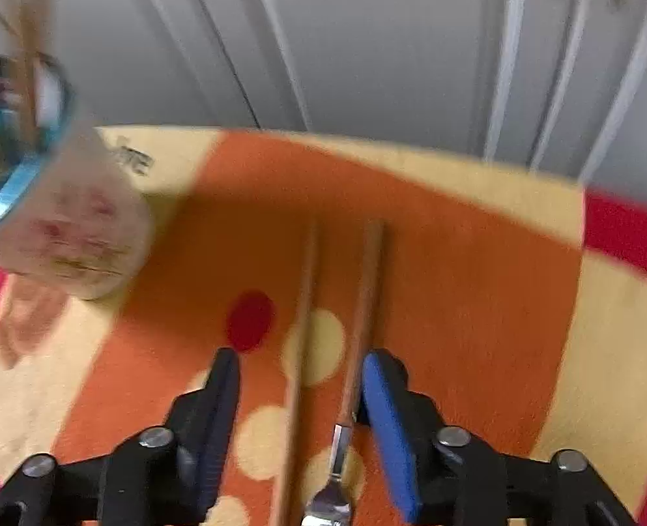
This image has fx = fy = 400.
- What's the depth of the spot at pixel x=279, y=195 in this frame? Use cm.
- 25.3 cm
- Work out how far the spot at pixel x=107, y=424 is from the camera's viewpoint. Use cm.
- 20.7 cm
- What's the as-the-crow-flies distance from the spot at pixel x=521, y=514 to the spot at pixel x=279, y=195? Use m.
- 0.223 m
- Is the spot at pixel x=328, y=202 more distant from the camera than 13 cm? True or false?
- True
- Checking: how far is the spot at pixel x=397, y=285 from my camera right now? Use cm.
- 21.5 cm
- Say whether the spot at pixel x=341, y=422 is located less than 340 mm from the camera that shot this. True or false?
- True
